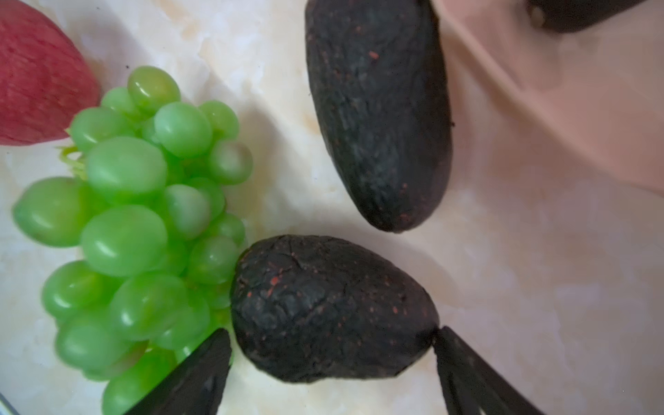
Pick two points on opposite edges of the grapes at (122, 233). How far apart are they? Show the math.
Real span ≈ 1.9 cm
Edges: (115, 207), (133, 274)
Span in the image = √((133 - 115)² + (274 - 207)²) = 69 px
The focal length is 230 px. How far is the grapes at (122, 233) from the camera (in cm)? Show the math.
Depth = focal length × real span / span in the image = 230 × 1.9 / 69 = 6.3 cm
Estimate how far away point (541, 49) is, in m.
0.108
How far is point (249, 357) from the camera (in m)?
0.085
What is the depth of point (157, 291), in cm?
7.4
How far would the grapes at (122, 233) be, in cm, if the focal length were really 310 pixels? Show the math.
Depth = focal length × real span / span in the image = 310 × 1.9 / 69 = 8.5 cm
